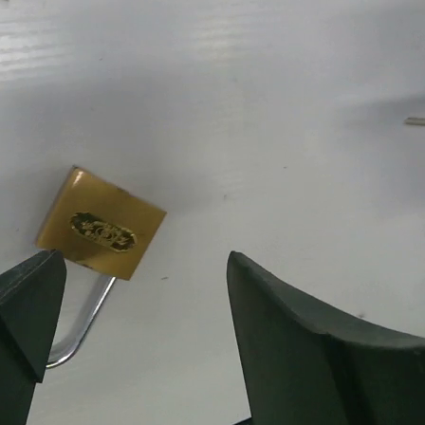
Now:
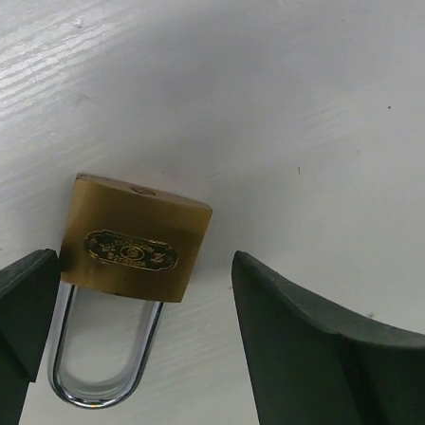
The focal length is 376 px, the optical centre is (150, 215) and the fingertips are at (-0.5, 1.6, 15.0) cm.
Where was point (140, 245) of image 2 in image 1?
[112, 228]
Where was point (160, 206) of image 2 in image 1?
[132, 202]
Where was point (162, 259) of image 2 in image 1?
[125, 242]
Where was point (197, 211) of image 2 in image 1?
[157, 211]
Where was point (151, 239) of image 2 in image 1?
[120, 225]
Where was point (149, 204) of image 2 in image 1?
[125, 198]
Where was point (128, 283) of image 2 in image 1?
[95, 257]
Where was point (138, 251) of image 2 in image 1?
[109, 233]
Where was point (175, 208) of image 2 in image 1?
[142, 205]
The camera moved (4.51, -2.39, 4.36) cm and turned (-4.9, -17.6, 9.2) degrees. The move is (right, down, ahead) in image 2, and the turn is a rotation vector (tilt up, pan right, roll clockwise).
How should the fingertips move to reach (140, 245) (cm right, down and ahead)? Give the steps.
Match in image 1: (112, 228)
Lens distortion: small
Without the rotation = (112, 228) rotated by (4.9, 17.6, -9.2) degrees = (228, 192)
Shift in x = 228 - 140 = 88 px
Pixels from centre = 228 - 150 = 78 px
Depth = (focal length * move right - pixels from centre * move ahead) / shift = (376 * 4.51 - 78 * 4.36) / 88 = (1695.76 - 340.08) / 88 = 1355.68 / 88 = 15.4 cm
Right of the camera = (x - centre x) * depth / focal length = (140 - 150) * 15.4 / 376 = -0.4 cm
Down from the camera = (y - centre y) * depth / focal length = (245 - 215) * 15.4 / 376 = 1.2 cm
From the fingertips = (right, down, depth) - fingertips = (-0.4, 1.2, 15.4) - (-0.5, 1.6, 15.0) = (0.1, -0.4, 0.4) cm
Between the fingers? maybe
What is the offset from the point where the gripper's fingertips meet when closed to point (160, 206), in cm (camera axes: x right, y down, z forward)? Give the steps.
Match in image 1: (132, 202)
Lens distortion: small
Without the rotation = (132, 202) rotated by (4.9, 17.6, -9.2) degrees = (245, 162)
Shift in x = 245 - 160 = 85 px
Pixels from centre = 245 - 150 = 95 px
Depth = (focal length * move right - pixels from centre * move ahead) / shift = (376 * 4.51 - 95 * 4.36) / 85 = (1695.76 - 414.2) / 85 = 1281.56 / 85 = 15.1 cm
Right of the camera = (x - centre x) * depth / focal length = (160 - 150) * 15.1 / 376 = 0.4 cm
Down from the camera = (y - centre y) * depth / focal length = (206 - 215) * 15.1 / 376 = -0.4 cm
From the fingertips = (right, down, depth) - fingertips = (0.4, -0.4, 15.1) - (-0.5, 1.6, 15.0) = (0.9, -2.0, 0.1) cm
Between the fingers? no
